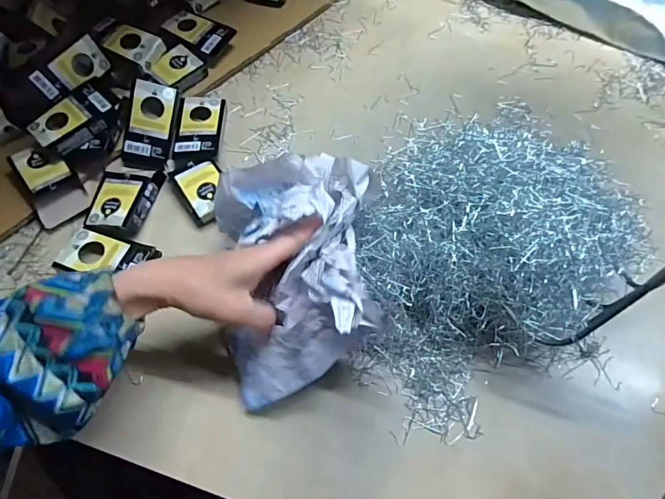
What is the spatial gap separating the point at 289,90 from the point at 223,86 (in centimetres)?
8.9

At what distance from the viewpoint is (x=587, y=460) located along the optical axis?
370mm

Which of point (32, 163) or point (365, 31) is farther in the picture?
point (365, 31)

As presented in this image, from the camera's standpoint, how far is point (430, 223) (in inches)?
15.03

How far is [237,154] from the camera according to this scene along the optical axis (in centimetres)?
51.8

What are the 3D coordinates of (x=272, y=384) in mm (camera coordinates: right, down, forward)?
(-53, 119, 368)

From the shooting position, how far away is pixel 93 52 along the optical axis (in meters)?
0.509

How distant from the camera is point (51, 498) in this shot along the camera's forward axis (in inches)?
18.14

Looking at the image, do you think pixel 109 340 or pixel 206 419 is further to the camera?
pixel 206 419

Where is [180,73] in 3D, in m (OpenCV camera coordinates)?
(-0.196, -0.226, 0.536)

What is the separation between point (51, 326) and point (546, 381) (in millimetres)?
417

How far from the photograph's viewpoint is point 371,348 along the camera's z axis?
404 mm

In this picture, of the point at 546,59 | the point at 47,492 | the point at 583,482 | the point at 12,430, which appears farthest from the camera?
the point at 546,59

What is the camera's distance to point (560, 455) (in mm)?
373

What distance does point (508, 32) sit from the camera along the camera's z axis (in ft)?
1.989

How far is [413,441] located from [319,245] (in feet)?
0.645

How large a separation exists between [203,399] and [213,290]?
138mm

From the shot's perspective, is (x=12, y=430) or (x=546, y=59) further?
(x=546, y=59)

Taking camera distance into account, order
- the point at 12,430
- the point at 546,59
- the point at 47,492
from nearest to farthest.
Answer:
the point at 12,430 → the point at 47,492 → the point at 546,59

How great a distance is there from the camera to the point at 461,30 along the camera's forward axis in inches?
23.94

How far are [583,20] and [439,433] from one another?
593 mm

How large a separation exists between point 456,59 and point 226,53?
31.9cm

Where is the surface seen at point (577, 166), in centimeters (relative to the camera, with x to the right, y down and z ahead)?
(22.3, -7.5, 38.0)
